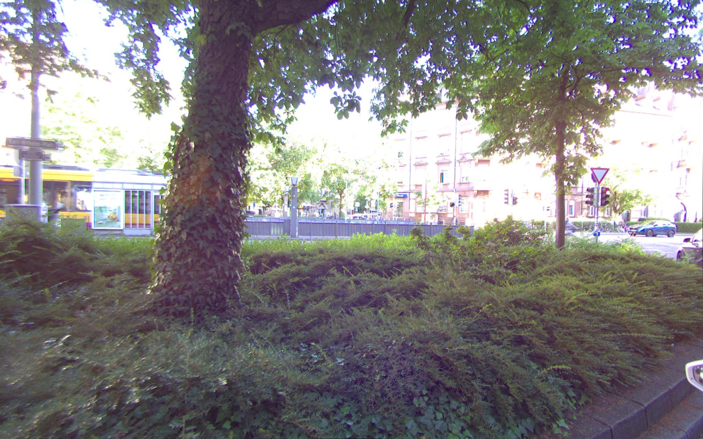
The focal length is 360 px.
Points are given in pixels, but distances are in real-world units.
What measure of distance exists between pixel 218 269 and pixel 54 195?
78.2ft

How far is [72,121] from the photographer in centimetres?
3149

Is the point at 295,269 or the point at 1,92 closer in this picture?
the point at 295,269

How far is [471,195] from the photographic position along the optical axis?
4481 cm

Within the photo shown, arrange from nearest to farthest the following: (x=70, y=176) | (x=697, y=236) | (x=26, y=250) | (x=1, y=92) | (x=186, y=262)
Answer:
1. (x=186, y=262)
2. (x=26, y=250)
3. (x=1, y=92)
4. (x=697, y=236)
5. (x=70, y=176)

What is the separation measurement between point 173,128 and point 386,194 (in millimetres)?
49457

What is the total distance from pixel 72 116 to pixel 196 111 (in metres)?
38.5

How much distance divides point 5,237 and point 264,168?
32.1 metres

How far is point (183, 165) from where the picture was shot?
132 inches

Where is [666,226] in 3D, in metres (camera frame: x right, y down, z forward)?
(31.83, 0.43, 36.78)

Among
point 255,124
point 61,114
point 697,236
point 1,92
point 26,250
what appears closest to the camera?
point 255,124

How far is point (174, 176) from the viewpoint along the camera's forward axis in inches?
131

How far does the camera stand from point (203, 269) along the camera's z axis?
3387mm

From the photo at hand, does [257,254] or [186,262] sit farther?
[257,254]

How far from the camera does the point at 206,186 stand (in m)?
3.38

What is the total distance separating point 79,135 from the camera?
32.5 m

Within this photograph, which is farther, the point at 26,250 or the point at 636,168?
the point at 636,168

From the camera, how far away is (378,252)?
5.70m

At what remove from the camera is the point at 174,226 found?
3.28 metres

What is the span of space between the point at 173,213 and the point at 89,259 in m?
2.57

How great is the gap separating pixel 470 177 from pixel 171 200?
45.0m

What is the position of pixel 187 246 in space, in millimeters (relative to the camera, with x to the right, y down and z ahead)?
(-1529, 214, 3312)

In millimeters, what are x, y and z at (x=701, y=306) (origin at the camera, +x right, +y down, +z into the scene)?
(4508, 1046, 4684)
